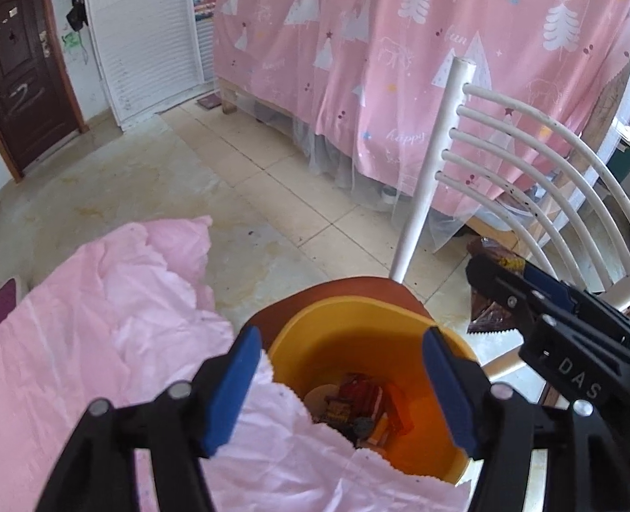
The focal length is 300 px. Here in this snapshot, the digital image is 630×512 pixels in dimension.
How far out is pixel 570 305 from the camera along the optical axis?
0.12m

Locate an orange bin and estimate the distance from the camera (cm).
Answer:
(336, 327), 35.3 cm

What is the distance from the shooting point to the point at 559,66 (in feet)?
1.58

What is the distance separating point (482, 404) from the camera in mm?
65

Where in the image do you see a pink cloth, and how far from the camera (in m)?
(91, 322), 0.170 m

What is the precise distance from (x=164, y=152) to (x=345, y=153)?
45.41 inches

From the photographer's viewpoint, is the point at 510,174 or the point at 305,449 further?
the point at 510,174

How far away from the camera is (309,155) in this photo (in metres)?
1.35

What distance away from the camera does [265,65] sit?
1.27 metres

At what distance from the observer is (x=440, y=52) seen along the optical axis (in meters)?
0.74

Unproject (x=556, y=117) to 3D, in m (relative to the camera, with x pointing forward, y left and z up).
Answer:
(0.545, -0.634, 0.379)

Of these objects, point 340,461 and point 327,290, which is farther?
point 327,290

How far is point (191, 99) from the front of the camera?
2.04 m

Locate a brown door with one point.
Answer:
(18, 64)

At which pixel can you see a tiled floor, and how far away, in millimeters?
(248, 186), 1381 millimeters

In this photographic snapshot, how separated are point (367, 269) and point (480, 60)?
0.85m

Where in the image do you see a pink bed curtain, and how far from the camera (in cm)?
[434, 49], 75.2 cm

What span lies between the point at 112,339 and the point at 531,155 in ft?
3.13

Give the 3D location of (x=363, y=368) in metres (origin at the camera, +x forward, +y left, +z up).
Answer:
(0.438, -0.073, -0.173)

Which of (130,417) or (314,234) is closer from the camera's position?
(130,417)

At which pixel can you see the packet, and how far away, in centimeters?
(487, 307), 14.2 centimeters

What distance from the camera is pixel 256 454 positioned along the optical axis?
13.4cm

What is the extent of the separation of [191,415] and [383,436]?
1.390 feet
